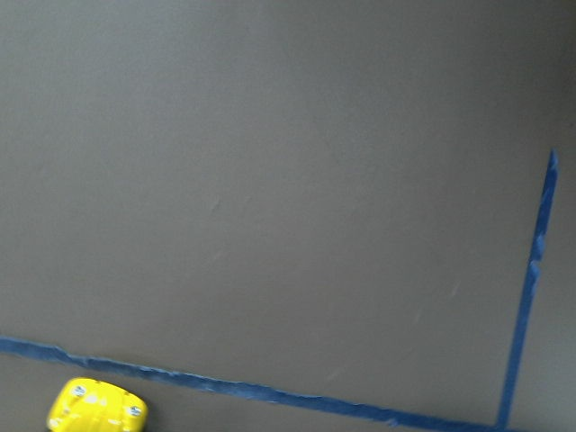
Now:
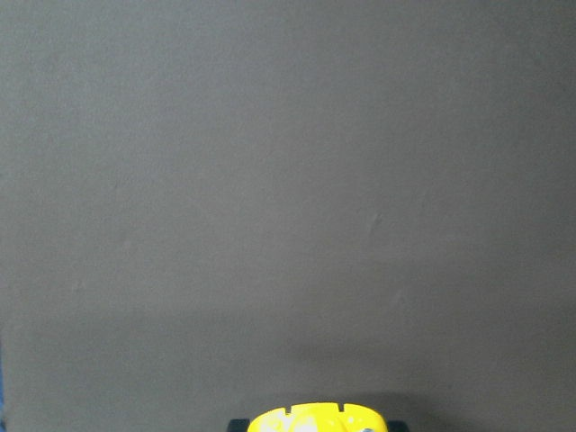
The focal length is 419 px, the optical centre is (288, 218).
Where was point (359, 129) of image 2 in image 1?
[221, 146]
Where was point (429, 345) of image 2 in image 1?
[229, 290]
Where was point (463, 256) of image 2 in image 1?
[263, 240]
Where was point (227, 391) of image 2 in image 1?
[83, 294]
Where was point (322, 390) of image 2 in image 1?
[152, 306]
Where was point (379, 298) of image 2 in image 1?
[206, 254]
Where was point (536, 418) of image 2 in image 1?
[282, 351]
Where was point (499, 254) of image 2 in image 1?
[284, 244]
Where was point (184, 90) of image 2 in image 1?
[115, 86]
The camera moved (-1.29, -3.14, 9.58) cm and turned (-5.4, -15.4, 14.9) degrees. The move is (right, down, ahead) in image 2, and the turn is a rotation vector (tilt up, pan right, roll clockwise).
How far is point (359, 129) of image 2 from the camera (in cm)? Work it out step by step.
Same point in image 1: (221, 146)
Lens distortion: small
Corrected for the turn = (221, 146) rotated by (5.4, 15.4, -14.9) degrees = (311, 111)
Shift in x = 311 - 359 = -48 px
Pixels from centre = 311 - 288 = 23 px
Depth = (focal length * move right - pixels from centre * move ahead) / shift = (419 * (-1.29) - 23 * 9.58) / (-48) = (-540.51 - 220.34) / (-48) = -760.85 / (-48) = 15.9 cm
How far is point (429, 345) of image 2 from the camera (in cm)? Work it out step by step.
Same point in image 1: (229, 290)
Lens distortion: small
Corrected for the turn = (229, 290) rotated by (5.4, 15.4, -14.9) degrees = (356, 248)
Shift in y = 248 - 345 = -97 px
Pixels from centre = 248 - 218 = 30 px
Depth = (focal length * move down - pixels from centre * move ahead) / shift = (419 * (-3.14) - 30 * 9.58) / (-97) = (-1315.66 - 287.4) / (-97) = -1603.06 / (-97) = 16.5 cm
